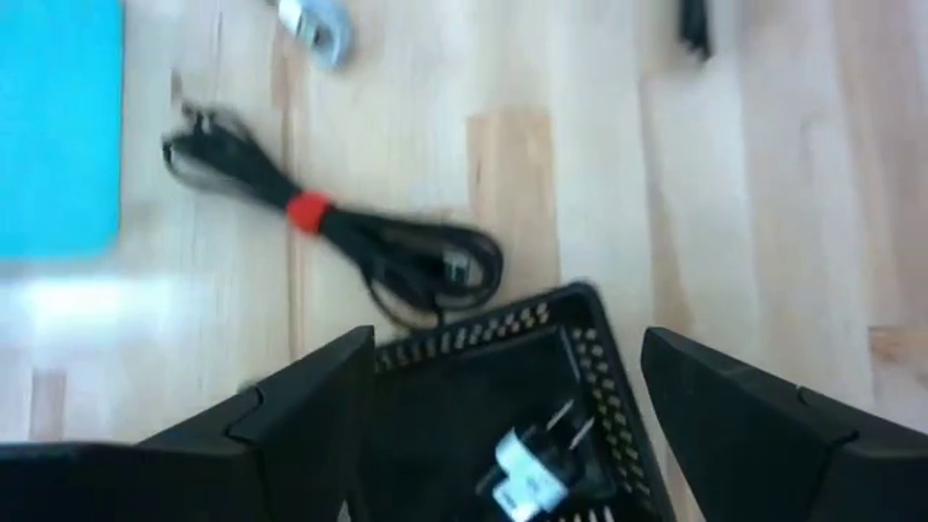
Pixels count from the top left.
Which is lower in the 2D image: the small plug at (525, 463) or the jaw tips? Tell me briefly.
The small plug at (525, 463) is lower in the 2D image.

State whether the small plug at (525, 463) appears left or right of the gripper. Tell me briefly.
Right.

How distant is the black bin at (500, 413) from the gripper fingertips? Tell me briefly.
13.2 centimetres, roughly.

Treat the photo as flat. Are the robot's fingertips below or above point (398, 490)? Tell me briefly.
In the photo, the robot's fingertips are above point (398, 490).

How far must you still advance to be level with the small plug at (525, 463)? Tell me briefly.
6.7 centimetres forward.

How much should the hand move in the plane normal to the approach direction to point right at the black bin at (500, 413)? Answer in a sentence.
Move 0.6 centimetres right and 9.1 centimetres down.

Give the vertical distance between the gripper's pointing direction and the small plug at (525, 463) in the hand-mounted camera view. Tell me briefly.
Target offset 9.7 centimetres down.

